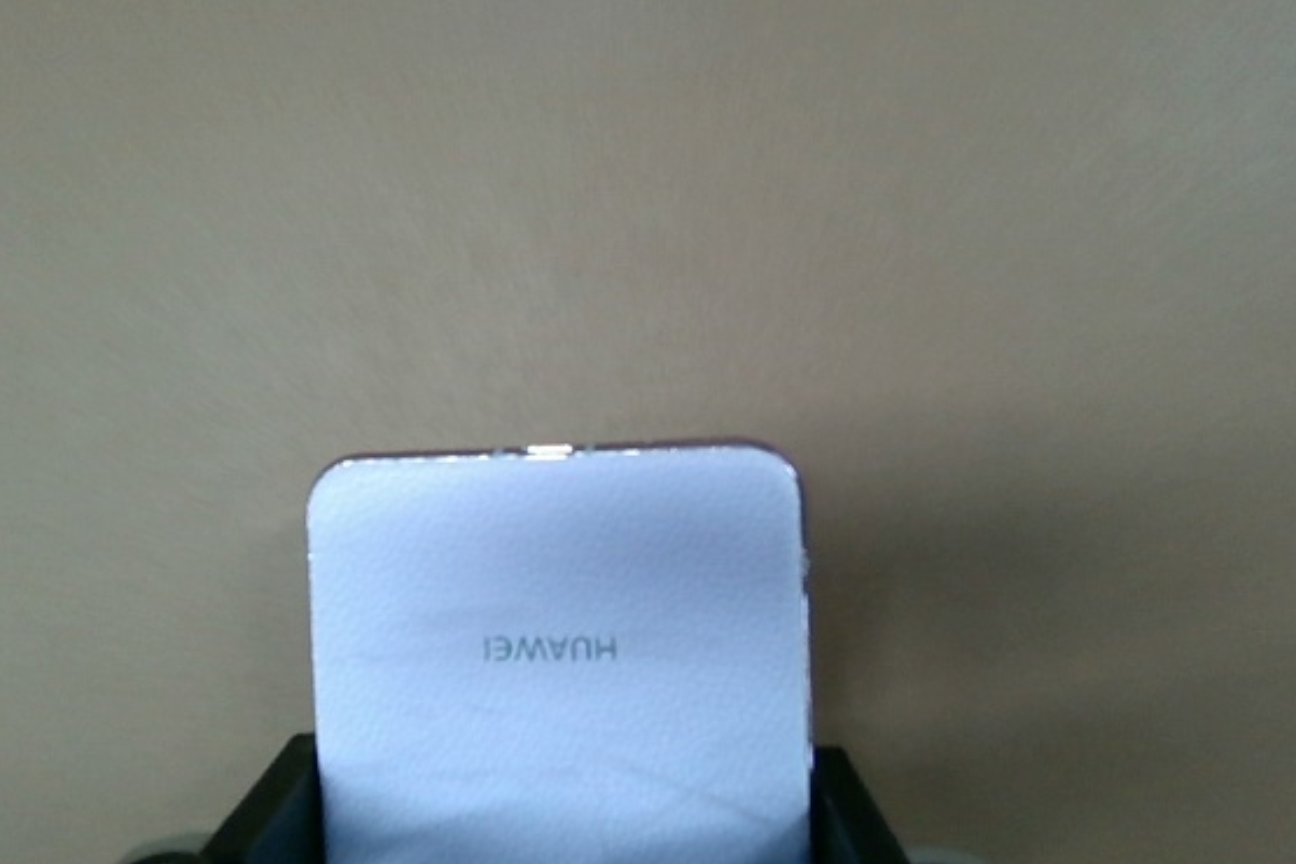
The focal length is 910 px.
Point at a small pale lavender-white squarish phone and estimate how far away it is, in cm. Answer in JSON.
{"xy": [563, 633], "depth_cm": 13.5}
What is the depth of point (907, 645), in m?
0.170
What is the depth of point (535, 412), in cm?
17.2
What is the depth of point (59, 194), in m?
0.174
